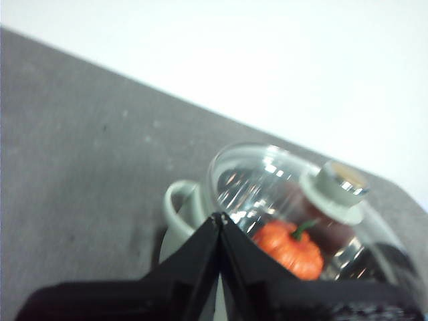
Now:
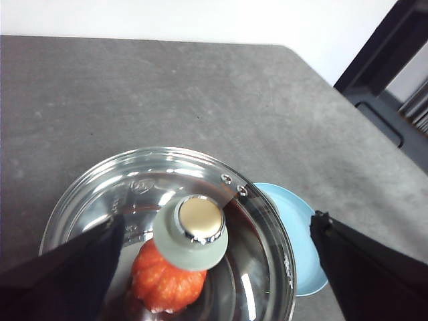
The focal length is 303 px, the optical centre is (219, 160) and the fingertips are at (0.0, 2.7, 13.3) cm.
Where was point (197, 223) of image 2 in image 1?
[349, 177]
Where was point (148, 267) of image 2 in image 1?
[269, 233]
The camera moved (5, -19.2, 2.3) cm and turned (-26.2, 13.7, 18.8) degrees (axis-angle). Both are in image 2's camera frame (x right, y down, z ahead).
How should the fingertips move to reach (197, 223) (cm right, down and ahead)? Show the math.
Same point in image 1: (349, 177)
Lens distortion: small
Corrected for the turn = (349, 177) rotated by (26.2, -13.7, -18.8) degrees = (254, 3)
Parallax in y = 3 − 223 = -220 px
Pixels from centre = 3 − 160 = -157 px
Depth = (focal length × move down − pixels from centre × move ahead) ÷ parallax = (303 × (-19.2) − (-157) × 2.3) ÷ (-220) = (-5817.6 − (-361.1)) ÷ (-220) = -5456.5 ÷ (-220) = 24.8 cm
Right of the camera = (x − centre x) × depth ÷ focal length = (197 − 219) × 24.8 ÷ 303 = -1.8 cm
Down from the camera = (y − centre y) × depth ÷ focal length = (223 − 160) × 24.8 ÷ 303 = 5.2 cm
Offset = (right, down, depth) − fingertips = (-1.8, 5.2, 24.8) − (0.0, 2.7, 13.3) = (-1.8, 2.5, 11.5) cm
If I closed now, would that point be between the fingertips? no
